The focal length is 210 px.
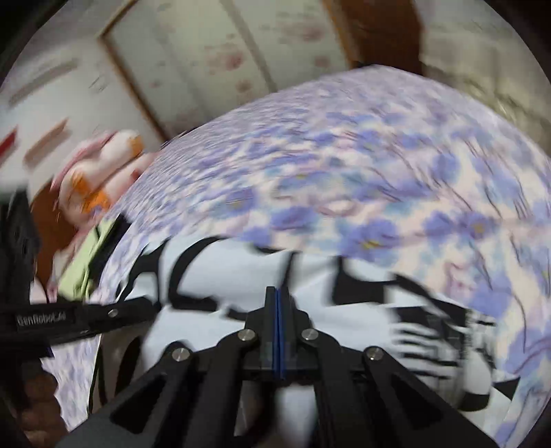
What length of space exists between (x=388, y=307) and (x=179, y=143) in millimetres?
1373

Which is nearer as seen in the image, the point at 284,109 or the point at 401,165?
the point at 401,165

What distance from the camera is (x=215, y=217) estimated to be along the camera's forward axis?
300mm

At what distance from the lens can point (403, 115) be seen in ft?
0.97

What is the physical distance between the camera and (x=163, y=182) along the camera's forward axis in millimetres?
637

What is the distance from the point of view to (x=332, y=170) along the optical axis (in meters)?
0.26

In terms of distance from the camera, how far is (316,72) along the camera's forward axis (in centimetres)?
139.4

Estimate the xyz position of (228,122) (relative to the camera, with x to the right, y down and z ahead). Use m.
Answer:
(-0.230, -0.536, 0.878)

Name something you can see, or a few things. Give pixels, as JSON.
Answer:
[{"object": "lime-green garment", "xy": [90, 254]}]

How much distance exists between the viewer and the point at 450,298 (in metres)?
0.11

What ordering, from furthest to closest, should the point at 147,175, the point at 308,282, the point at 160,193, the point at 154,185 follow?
the point at 147,175, the point at 154,185, the point at 160,193, the point at 308,282

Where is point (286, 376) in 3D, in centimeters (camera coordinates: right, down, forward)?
(0.4, 5.2, 6.6)

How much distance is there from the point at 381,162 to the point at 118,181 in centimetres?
130.9

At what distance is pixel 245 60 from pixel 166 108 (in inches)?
39.08

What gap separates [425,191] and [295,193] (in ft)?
0.51

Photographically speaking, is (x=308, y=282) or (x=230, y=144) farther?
(x=230, y=144)

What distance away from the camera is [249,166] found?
1.234ft

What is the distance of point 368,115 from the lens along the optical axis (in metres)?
0.34
